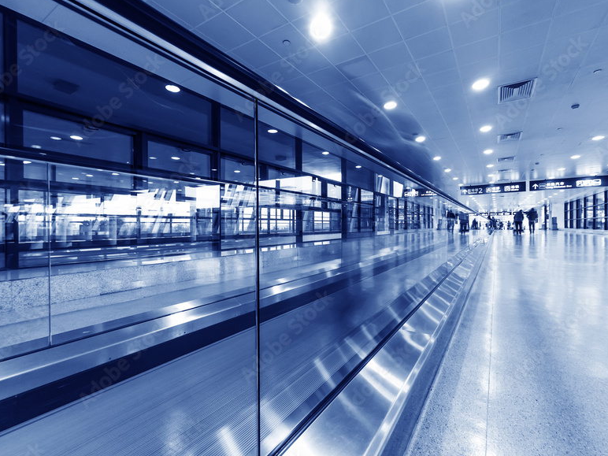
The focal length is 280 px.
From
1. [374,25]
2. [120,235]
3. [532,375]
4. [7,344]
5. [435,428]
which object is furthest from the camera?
[120,235]

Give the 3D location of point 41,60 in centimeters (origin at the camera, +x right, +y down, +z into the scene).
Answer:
(-449, -290, 529)

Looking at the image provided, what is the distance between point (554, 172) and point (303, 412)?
2014 cm

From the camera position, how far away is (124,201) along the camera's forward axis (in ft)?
18.0

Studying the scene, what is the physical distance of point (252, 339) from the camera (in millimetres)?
2552

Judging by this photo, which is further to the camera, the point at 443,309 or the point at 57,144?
the point at 57,144

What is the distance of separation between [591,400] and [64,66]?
26.6ft

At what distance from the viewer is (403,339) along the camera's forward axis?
205 centimetres

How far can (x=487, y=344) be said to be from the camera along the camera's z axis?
204 centimetres

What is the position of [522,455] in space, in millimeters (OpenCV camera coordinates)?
(897, 928, 1052)

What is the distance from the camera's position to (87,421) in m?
1.54

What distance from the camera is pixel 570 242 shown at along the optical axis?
12.1 m

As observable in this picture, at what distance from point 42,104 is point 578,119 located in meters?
12.3

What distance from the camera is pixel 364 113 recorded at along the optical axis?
738 cm

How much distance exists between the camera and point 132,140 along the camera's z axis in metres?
6.36

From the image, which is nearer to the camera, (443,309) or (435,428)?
(435,428)

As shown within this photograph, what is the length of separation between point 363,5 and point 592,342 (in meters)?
4.53

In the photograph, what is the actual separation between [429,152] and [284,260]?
845 cm

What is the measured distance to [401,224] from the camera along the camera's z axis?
1137 centimetres

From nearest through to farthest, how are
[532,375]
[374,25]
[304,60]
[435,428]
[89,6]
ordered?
[89,6]
[435,428]
[532,375]
[374,25]
[304,60]

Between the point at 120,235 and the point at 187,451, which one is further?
the point at 120,235

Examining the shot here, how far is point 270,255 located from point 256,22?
12.3 feet

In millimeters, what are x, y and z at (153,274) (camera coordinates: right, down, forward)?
(-2169, 690, 4309)
